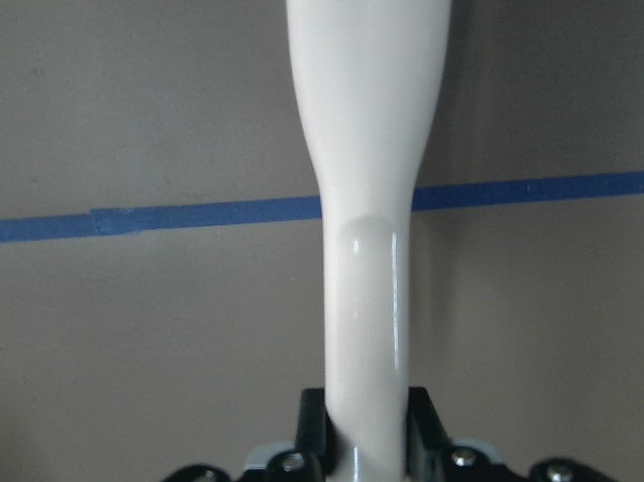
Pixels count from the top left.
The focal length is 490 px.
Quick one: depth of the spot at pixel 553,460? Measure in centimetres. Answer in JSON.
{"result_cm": 11}
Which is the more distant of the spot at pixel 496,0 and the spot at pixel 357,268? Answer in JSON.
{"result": "spot at pixel 496,0"}
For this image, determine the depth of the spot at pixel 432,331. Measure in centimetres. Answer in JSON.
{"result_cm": 22}
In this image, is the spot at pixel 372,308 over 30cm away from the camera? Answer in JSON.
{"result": false}
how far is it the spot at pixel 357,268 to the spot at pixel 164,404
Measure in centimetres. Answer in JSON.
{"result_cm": 15}
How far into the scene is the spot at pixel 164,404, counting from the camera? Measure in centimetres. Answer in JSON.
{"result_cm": 24}
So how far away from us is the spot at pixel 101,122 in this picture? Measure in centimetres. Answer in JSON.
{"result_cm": 18}
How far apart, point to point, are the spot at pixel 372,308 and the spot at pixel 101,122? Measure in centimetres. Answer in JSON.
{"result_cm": 12}
